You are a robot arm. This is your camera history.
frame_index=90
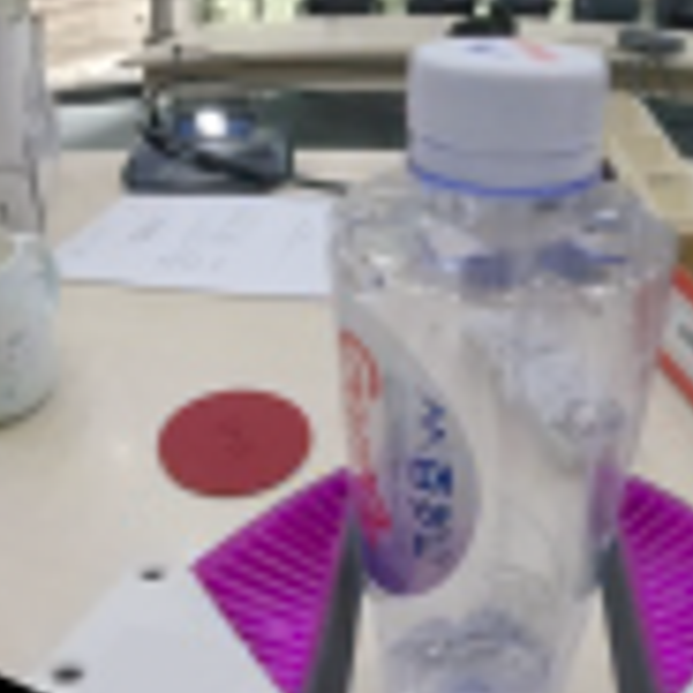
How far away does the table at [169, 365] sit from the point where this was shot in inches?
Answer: The depth is 17.4 inches.
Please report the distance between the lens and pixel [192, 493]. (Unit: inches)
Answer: Roughly 13.5 inches from the viewpoint.
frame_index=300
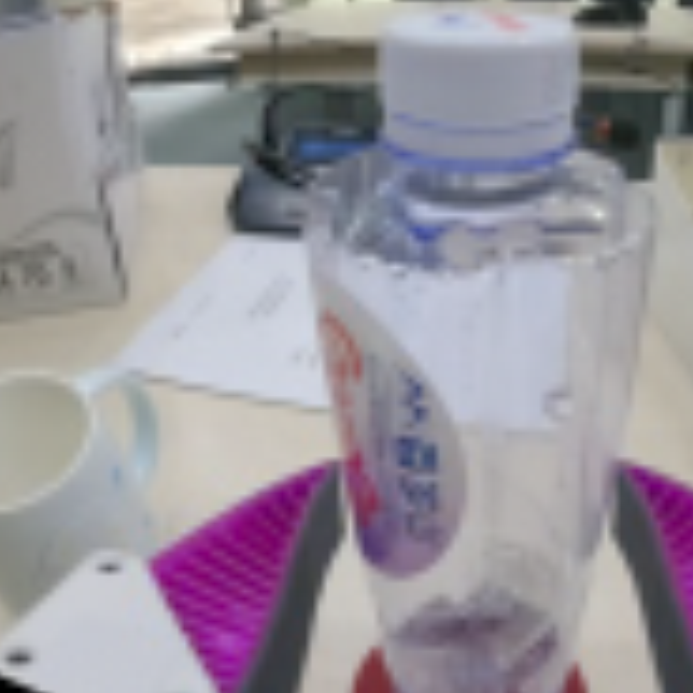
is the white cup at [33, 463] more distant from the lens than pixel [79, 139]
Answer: no
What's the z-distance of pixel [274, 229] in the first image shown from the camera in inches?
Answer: 24.5 inches, roughly.
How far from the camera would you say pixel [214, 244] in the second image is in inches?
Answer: I'd say 22.7 inches.
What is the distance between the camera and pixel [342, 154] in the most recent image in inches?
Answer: Roughly 23.5 inches.
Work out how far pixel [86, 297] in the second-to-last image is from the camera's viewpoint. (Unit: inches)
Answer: It's about 20.5 inches away.
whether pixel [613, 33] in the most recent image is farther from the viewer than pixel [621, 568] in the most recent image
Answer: yes
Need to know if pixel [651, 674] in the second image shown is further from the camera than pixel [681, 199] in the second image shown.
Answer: no
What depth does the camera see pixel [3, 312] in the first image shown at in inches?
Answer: Approximately 13.8 inches.
